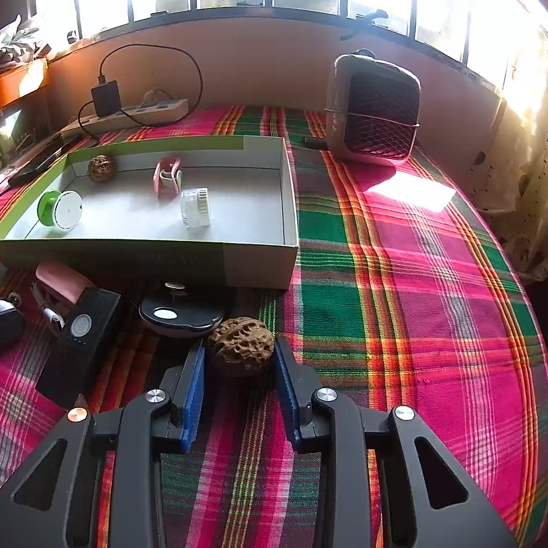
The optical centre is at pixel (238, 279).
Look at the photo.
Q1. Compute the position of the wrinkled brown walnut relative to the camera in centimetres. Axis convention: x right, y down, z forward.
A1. 0.2, 2.8, 10.8

